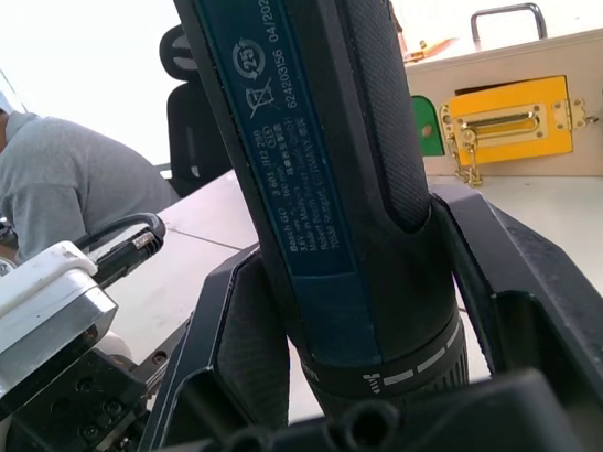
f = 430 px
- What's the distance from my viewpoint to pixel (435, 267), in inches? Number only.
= 3.1
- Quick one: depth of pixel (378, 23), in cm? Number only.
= 6.4
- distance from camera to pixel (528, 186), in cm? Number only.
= 40.5
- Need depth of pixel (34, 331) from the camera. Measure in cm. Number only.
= 12.2
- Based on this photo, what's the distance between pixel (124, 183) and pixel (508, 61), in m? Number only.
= 0.829
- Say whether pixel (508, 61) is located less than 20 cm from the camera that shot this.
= No.
